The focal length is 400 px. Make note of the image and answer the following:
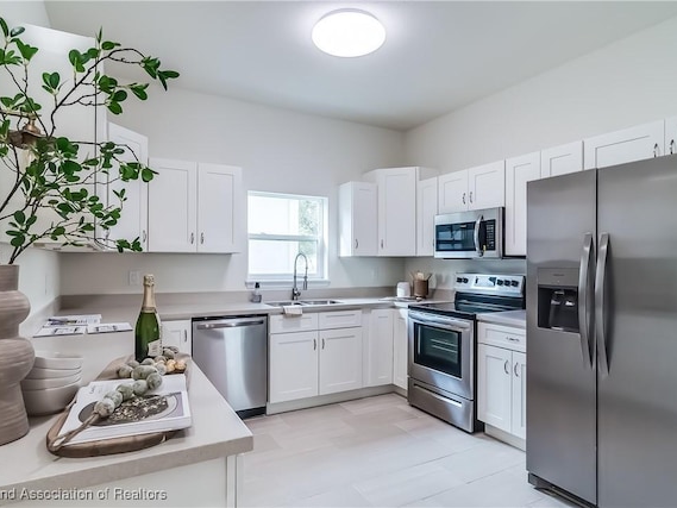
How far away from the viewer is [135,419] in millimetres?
857

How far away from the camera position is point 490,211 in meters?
3.31

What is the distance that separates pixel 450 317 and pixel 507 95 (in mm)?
2076

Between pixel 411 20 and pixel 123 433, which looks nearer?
pixel 123 433

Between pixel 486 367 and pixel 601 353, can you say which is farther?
pixel 486 367

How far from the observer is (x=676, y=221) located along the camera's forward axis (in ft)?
5.91

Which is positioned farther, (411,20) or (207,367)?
(207,367)

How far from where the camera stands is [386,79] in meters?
3.44

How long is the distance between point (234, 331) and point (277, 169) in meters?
1.73

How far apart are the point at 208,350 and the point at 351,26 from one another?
2.51 m

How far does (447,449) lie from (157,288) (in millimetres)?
2667

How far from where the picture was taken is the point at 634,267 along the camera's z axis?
1.93 m

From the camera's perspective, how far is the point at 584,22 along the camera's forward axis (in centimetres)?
266

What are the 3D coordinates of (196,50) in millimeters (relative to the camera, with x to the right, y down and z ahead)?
(-1047, -1503, 2965)

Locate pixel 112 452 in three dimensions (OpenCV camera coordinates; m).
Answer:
(-0.44, 0.39, 0.78)

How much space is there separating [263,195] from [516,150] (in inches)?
94.7

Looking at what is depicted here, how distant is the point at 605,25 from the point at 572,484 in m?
2.83

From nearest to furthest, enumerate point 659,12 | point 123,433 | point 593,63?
point 123,433 → point 659,12 → point 593,63

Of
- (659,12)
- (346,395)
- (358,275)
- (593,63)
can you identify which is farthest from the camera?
(358,275)

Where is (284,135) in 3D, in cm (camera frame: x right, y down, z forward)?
(-55, -122, 415)

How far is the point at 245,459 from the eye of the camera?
8.82ft

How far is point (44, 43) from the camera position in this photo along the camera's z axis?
5.29ft

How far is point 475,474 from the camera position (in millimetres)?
2531
